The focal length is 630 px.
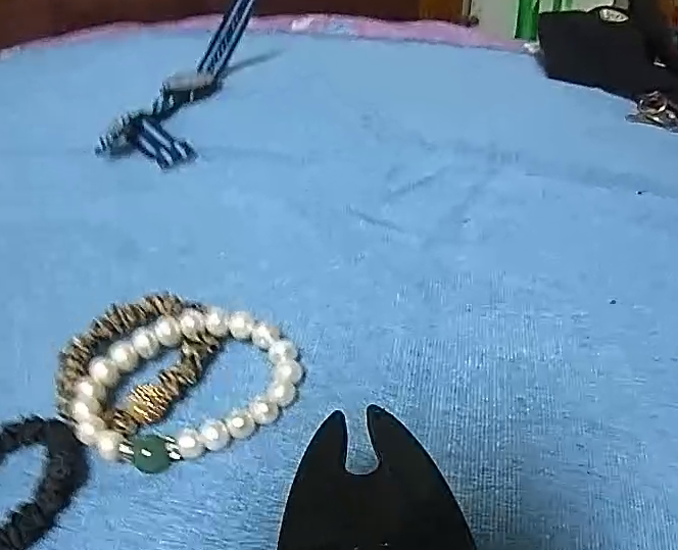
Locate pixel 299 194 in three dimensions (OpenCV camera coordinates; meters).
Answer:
(-0.020, -0.041, 0.314)

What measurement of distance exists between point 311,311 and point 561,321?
0.096 metres

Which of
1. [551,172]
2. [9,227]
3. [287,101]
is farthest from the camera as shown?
[287,101]

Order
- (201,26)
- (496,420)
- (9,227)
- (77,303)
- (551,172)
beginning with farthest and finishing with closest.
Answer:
(201,26), (551,172), (9,227), (77,303), (496,420)

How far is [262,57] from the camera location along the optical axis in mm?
524

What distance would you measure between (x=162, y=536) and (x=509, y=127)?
33.1 centimetres

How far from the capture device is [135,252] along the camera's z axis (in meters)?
0.279

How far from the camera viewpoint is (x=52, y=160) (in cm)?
37.6

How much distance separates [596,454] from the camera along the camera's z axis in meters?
0.181

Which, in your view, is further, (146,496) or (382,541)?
(146,496)

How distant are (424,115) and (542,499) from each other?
11.52 inches

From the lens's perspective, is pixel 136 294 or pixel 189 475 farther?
pixel 136 294

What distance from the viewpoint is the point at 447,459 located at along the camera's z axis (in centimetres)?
18.0

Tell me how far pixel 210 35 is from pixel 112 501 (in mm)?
529

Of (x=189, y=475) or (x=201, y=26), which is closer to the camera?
(x=189, y=475)

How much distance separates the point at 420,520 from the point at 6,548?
0.126 metres

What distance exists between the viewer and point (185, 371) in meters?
0.206

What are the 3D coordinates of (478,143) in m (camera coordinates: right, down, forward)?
(0.081, -0.083, 0.369)

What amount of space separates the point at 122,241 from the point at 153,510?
0.155m

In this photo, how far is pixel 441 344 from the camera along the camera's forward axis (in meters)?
0.222

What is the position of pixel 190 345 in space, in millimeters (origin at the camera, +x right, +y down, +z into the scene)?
(-52, 23, 214)

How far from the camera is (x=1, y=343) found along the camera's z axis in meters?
0.233

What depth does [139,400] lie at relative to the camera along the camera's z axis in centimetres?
19.6
